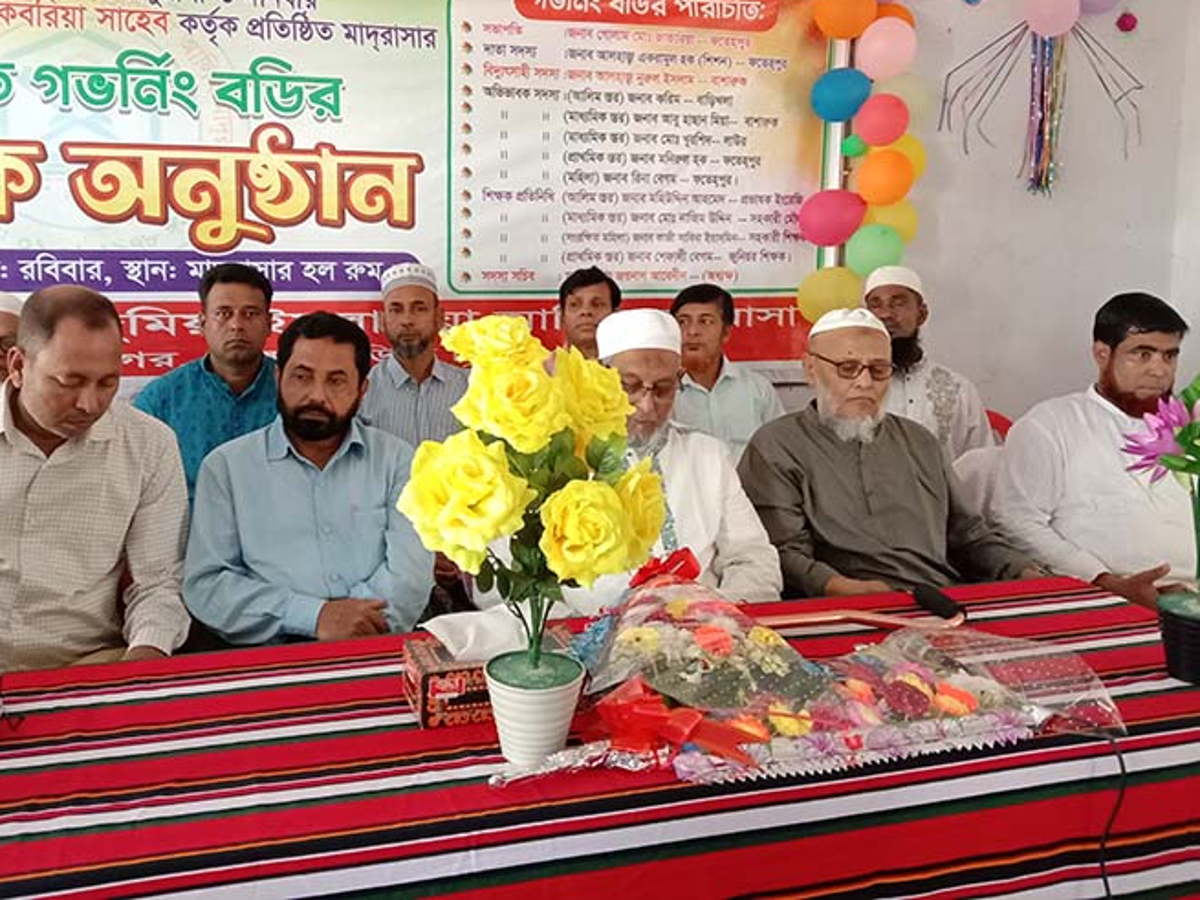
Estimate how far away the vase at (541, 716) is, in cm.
138.0
